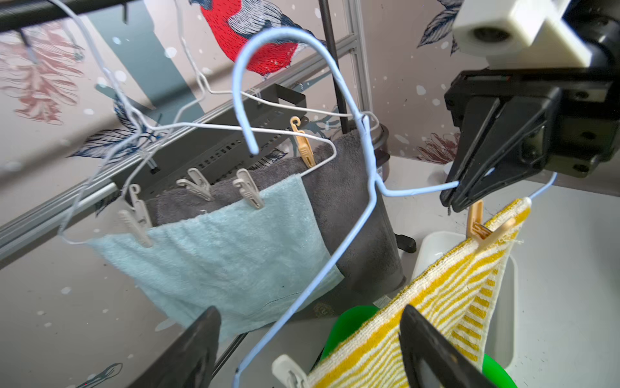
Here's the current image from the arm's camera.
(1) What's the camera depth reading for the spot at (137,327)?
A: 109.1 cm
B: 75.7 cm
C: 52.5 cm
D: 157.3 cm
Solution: C: 52.5 cm
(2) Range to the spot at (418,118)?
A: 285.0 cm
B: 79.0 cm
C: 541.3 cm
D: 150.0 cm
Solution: B: 79.0 cm
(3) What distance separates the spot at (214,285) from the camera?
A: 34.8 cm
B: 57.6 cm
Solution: A: 34.8 cm
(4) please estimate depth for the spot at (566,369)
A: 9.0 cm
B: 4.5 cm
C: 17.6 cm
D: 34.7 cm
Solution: D: 34.7 cm
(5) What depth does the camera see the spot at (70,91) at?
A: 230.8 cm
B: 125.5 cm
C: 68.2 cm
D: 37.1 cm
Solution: D: 37.1 cm
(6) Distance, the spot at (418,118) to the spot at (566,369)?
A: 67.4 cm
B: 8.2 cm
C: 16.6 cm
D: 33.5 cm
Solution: A: 67.4 cm
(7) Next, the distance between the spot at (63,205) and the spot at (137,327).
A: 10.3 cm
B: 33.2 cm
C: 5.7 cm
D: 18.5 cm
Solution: B: 33.2 cm
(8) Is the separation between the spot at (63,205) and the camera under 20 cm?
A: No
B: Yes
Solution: A: No
